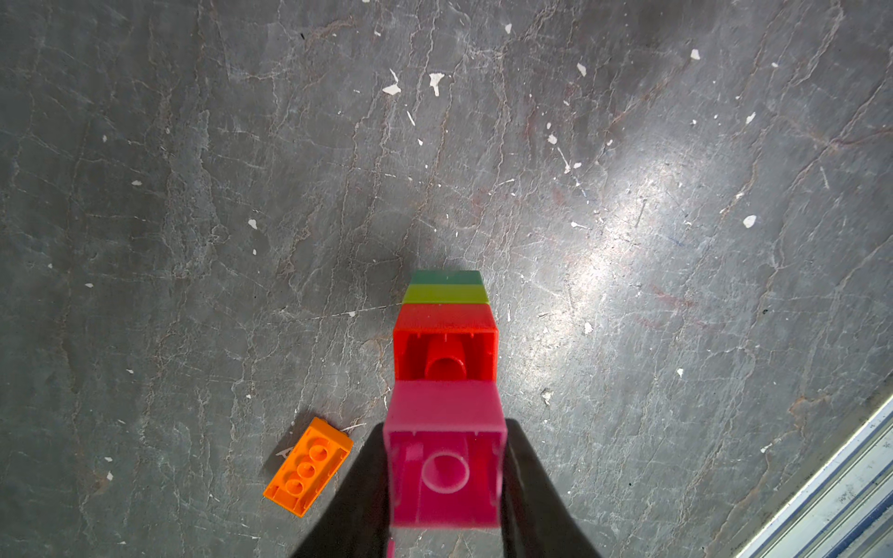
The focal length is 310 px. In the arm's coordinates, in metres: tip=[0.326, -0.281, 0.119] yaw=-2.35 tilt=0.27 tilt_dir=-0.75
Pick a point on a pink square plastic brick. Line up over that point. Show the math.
Pink square plastic brick: at (444, 423)
Where the gripper would land: (446, 444)
Offset right in the image ≈ 0.000 m
Offset up in the image ≈ 0.018 m
Image right, in the arm's axes = (cos(yaw), sin(yaw)) = (cos(-2.35), sin(-2.35)) = (-0.703, -0.711)
Image up, in the arm's axes = (-sin(yaw), cos(yaw)) = (0.711, -0.703)
Move = offset right * image right + offset up * image up = 0.000 * (-0.703, -0.711) + 0.018 * (0.711, -0.703) = (0.013, -0.013) m
Target = tip + move = (0.326, -0.281) + (0.013, -0.013) = (0.339, -0.294) m
Distance to move = sqrt(0.013^2 + (-0.013)^2) = 0.018 m
Lined up before moving (within 0.02 m)? 0.018 < 0.02, so yes
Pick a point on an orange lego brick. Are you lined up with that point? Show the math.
Orange lego brick: at (321, 452)
Where the gripper would land: (446, 444)
Offset right in the image ≈ -0.087 m
Offset up in the image ≈ -0.090 m
Image right, in the arm's axes = (cos(yaw), sin(yaw)) = (cos(-2.35), sin(-2.35)) = (-0.703, -0.711)
Image up, in the arm's axes = (-sin(yaw), cos(yaw)) = (0.711, -0.703)
Move = offset right * image right + offset up * image up = -0.087 * (-0.703, -0.711) + (-0.090) * (0.711, -0.703) = (-0.003, 0.125) m
Target = tip + move = (0.326, -0.281) + (-0.003, 0.125) = (0.323, -0.156) m
Distance to move = sqrt((-0.003)^2 + 0.125^2) = 0.125 m
Lined up (within 0.02 m)? 0.125 >= 0.02, so no
